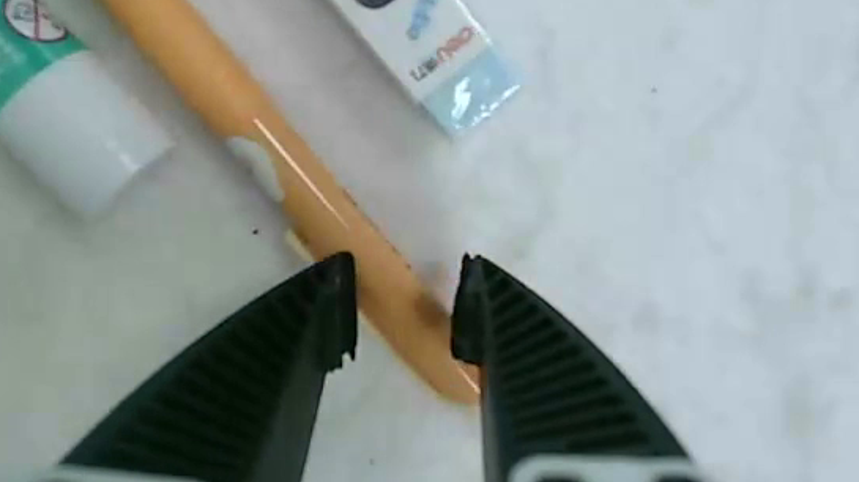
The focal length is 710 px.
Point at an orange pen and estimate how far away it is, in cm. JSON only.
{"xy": [167, 27], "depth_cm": 12.7}
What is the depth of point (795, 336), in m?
0.147
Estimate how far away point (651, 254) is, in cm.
14.3
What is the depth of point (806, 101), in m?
0.138
